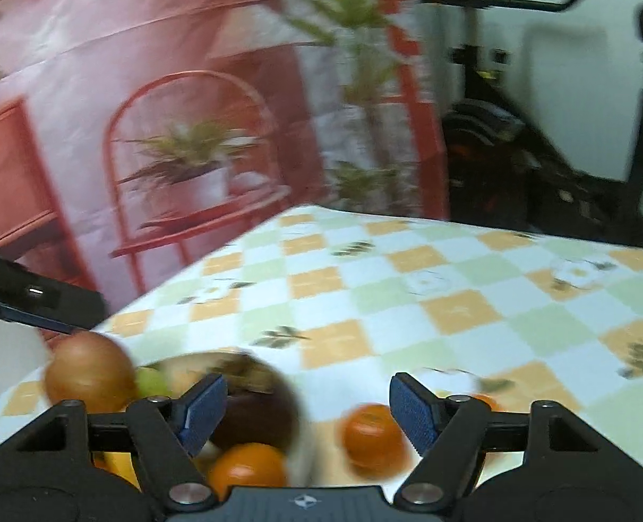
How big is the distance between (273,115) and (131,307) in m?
0.608

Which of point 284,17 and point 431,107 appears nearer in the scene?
point 284,17

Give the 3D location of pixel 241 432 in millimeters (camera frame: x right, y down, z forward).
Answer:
(-42, 90, 192)

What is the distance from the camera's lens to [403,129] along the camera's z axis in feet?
3.388

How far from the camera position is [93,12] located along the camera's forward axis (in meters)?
0.620

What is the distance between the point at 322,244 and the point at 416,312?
19.6 cm

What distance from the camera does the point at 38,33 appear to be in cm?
57.9

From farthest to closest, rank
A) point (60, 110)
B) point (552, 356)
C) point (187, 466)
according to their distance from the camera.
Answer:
1. point (60, 110)
2. point (552, 356)
3. point (187, 466)

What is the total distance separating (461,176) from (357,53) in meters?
0.505

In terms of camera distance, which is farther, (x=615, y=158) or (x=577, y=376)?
(x=615, y=158)

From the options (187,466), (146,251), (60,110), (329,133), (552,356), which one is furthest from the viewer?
(329,133)

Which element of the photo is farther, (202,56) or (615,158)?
(615,158)

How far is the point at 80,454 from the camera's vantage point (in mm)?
55

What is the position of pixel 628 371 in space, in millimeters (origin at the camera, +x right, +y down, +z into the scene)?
(205, 69, 196)

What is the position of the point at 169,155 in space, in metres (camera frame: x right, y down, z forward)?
(-0.331, -0.236, 0.804)

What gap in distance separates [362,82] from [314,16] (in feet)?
0.707

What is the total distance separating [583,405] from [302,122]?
869mm

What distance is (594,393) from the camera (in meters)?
0.193

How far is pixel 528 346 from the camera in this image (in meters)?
0.248

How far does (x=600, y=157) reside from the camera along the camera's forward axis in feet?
3.119

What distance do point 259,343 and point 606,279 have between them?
31.7cm

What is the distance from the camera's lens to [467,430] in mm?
75

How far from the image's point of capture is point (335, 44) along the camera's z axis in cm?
88.6
